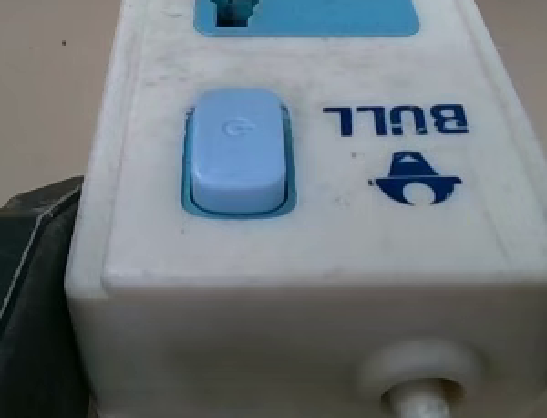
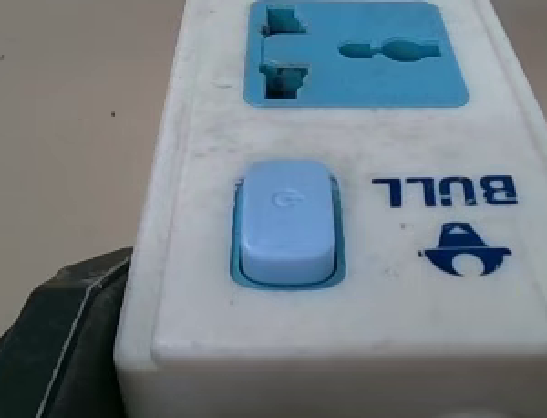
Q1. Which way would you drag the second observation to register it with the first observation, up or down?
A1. Up.

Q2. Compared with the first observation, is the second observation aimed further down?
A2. No.

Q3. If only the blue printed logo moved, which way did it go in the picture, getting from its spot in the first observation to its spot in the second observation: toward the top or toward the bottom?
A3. Toward the bottom.

